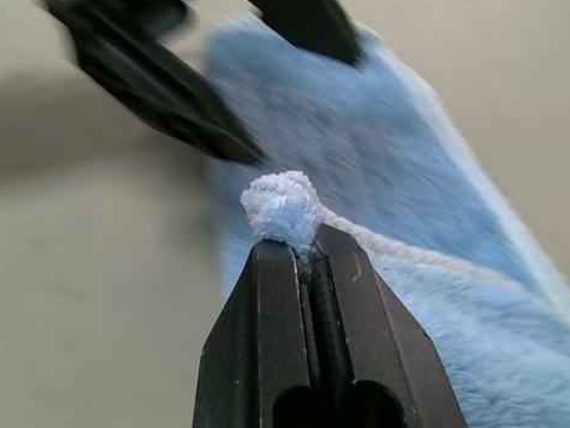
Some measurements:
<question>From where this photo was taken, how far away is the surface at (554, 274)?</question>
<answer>around 0.165 m</answer>
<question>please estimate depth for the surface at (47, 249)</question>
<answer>around 0.174 m</answer>
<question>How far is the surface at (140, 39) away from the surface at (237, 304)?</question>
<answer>around 0.109 m</answer>
